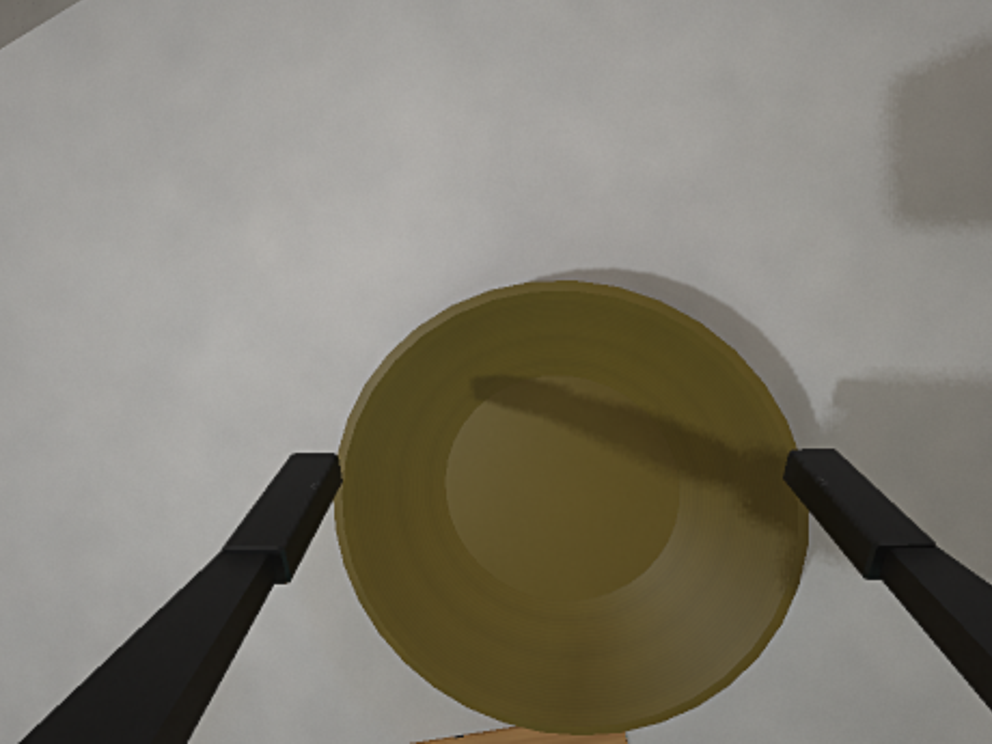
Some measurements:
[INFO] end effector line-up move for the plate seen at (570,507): right: 8 millimeters, down: 48 millimeters
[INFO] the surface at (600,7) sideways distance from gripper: right: 16 millimeters
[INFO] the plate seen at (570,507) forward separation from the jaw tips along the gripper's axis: 42 millimeters
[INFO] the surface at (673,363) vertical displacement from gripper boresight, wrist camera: up: 7 millimeters
